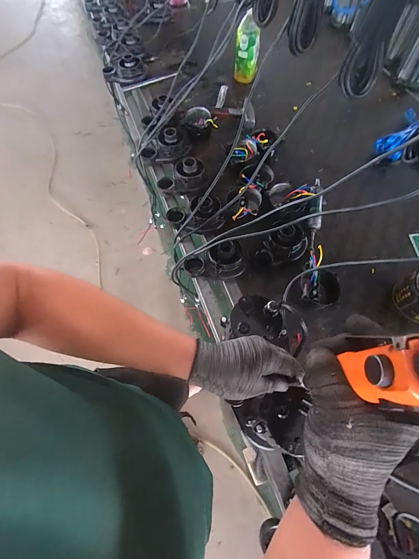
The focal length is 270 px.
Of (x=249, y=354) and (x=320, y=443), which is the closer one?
(x=320, y=443)

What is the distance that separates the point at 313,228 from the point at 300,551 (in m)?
0.676

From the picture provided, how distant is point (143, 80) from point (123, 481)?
125.5cm

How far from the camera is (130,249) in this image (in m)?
1.674

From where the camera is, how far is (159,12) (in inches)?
45.79

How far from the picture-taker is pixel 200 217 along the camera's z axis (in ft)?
2.448

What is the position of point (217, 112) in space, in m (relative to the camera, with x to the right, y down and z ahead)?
(0.027, -0.582, 0.946)

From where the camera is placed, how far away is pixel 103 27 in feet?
3.996

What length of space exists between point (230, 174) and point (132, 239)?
0.997 m

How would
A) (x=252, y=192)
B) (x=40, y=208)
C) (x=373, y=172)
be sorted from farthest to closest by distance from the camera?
(x=40, y=208), (x=373, y=172), (x=252, y=192)

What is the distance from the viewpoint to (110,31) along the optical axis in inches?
45.91

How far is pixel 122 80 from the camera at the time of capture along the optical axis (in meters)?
1.059

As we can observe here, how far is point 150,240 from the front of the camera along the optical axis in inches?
64.41

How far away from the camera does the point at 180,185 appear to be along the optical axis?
816 millimetres

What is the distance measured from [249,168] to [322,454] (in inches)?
29.82

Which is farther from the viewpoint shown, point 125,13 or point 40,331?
point 125,13

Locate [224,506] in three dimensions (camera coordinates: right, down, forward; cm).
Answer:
(6.2, 94.1, 112.6)

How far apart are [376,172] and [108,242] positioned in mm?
1449

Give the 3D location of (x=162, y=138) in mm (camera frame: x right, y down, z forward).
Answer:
(-146, -443, 856)

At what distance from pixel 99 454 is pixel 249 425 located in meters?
0.389

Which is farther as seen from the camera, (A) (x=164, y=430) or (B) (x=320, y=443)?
(A) (x=164, y=430)

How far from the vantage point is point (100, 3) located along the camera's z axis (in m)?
1.284

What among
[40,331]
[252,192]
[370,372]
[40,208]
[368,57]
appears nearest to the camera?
[370,372]
